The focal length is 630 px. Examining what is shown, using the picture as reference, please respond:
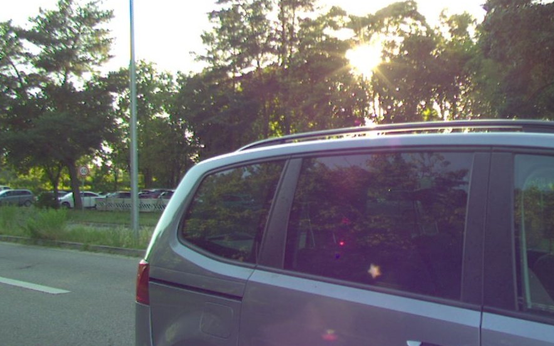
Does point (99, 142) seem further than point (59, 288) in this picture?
Yes

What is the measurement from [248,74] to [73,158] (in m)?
16.7

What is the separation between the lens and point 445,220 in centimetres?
210

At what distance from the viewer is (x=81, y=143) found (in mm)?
43033

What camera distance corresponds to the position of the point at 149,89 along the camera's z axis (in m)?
67.1

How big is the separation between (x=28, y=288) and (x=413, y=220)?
9.02m

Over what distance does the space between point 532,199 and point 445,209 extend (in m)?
0.29

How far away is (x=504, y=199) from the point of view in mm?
2034

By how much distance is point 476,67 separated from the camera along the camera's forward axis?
4135 centimetres

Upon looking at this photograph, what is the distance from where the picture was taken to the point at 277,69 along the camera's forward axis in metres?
49.9

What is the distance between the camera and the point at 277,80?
48.9 meters

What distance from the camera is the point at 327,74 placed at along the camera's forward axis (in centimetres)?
4645

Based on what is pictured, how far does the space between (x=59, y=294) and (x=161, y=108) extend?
182 feet

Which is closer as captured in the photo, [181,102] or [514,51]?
[514,51]

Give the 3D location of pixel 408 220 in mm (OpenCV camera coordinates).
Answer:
(463, 161, 2157)

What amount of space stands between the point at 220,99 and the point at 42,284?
46141 mm

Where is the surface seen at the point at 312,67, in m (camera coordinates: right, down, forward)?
(2.70, -7.65, 46.81)

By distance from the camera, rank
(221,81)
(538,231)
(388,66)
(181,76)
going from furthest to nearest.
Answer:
(181,76) > (221,81) > (388,66) > (538,231)

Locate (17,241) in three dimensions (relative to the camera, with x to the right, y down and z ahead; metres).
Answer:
(-7.03, 1.84, 17.94)

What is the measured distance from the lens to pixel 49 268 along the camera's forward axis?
1214 centimetres

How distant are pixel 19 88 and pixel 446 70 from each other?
102 feet

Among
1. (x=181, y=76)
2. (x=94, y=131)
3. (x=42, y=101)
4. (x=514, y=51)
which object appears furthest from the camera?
(x=181, y=76)

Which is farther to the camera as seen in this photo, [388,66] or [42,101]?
[388,66]
